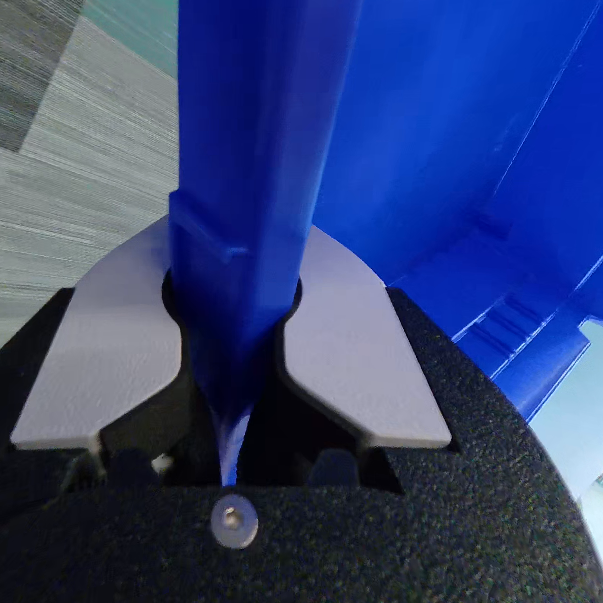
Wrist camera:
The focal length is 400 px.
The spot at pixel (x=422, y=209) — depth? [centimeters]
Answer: around 25.3 centimetres
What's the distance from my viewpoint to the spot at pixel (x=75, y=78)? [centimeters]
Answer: around 104.7 centimetres
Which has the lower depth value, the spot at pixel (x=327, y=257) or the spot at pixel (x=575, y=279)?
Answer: the spot at pixel (x=327, y=257)
